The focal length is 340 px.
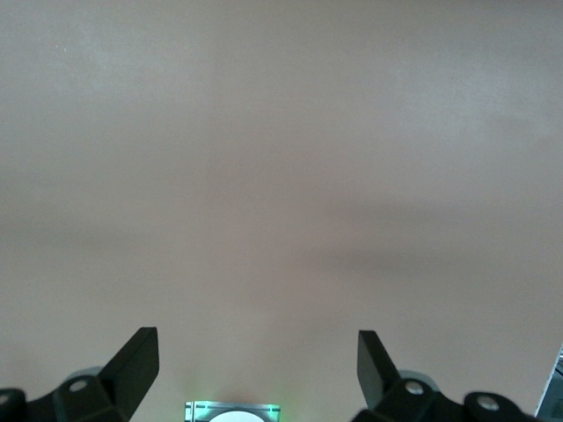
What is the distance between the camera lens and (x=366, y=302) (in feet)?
2.134

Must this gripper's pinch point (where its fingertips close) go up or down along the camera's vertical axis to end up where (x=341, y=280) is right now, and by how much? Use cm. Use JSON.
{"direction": "down", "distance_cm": 6.8}

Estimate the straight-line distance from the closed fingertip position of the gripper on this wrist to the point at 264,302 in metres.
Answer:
0.488

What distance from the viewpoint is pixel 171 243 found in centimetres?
59.9

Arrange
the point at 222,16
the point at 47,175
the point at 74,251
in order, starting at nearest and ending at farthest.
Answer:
1. the point at 222,16
2. the point at 47,175
3. the point at 74,251

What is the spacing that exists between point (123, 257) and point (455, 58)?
65.3cm

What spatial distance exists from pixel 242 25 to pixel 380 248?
439 mm

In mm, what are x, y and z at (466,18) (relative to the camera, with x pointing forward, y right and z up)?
(531, 288, 307)

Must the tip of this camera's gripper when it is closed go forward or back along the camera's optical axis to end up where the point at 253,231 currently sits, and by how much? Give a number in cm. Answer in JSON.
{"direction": "forward", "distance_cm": 43.7}

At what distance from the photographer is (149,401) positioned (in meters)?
0.683

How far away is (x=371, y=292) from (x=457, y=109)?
14.05 inches

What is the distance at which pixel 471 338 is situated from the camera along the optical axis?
2.251ft

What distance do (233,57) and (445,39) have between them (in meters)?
0.338

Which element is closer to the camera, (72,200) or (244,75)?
(244,75)

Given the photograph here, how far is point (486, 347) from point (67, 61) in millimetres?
922

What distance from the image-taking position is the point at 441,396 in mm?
105

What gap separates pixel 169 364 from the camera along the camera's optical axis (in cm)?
66.3

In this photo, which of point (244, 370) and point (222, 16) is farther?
point (244, 370)

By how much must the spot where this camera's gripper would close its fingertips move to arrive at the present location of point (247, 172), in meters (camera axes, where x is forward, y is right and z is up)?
(0.410, -0.050, 0.126)

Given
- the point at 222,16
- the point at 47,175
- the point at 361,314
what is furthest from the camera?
the point at 361,314

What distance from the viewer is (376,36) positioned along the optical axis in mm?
530

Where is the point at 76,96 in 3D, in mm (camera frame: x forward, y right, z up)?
(528, -324, 182)

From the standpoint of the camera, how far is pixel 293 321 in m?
0.652

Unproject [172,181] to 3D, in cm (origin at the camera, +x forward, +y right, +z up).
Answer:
(57.0, -18.6, 5.2)

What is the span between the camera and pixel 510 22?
1.761 feet

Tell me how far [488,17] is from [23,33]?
712 mm

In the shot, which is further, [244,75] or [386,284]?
[386,284]
